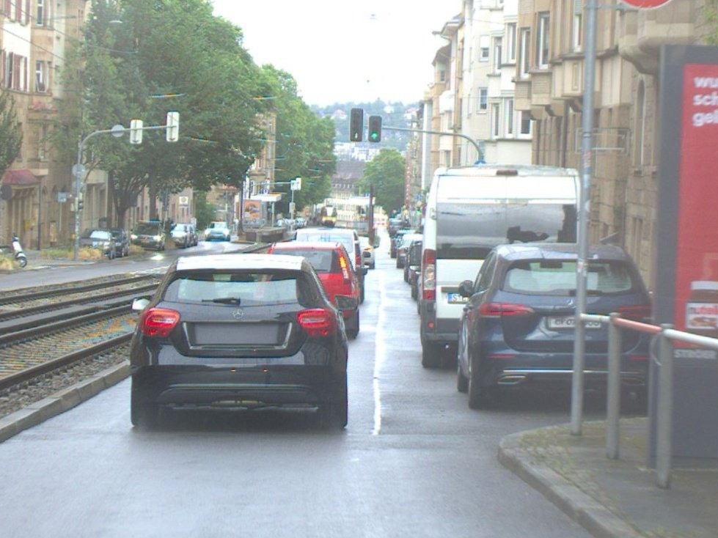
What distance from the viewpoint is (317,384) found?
1950cm

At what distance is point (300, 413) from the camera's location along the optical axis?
19.5 meters

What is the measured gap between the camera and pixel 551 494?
14.7 metres

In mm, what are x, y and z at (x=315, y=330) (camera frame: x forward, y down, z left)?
(19608, 476, 337)

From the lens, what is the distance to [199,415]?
20.7 meters

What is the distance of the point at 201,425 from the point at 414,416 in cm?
222

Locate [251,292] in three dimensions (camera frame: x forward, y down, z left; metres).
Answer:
(19.52, 0.18, 0.84)

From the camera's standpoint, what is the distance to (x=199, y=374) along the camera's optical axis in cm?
1949

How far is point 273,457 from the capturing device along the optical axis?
17.0 m

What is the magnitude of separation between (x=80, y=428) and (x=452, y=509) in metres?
6.29

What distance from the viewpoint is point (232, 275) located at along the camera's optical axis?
780 inches

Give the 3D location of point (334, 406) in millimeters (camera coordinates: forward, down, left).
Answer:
(20054, 1088, 201)

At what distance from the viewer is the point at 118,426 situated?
19.8 meters

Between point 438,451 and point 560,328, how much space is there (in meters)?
5.07

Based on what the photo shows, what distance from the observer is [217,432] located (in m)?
19.5
